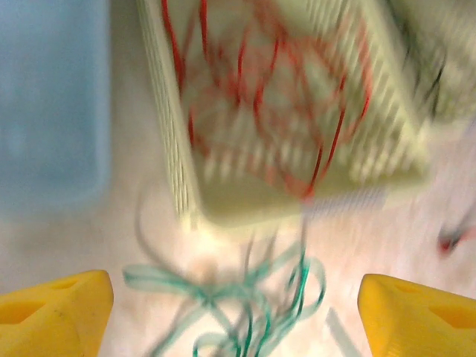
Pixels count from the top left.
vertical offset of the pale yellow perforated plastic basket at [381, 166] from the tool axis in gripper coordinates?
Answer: 4.1cm down
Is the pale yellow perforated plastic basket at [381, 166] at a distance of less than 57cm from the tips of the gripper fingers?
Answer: yes
